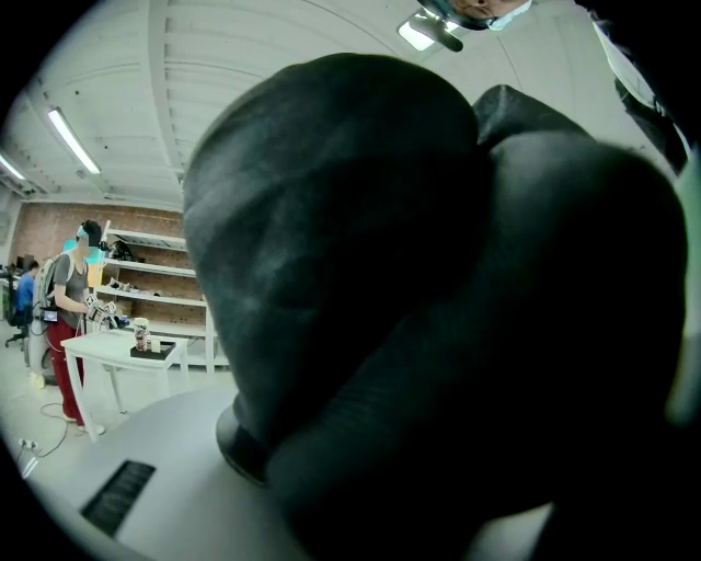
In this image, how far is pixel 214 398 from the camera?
4.297ft
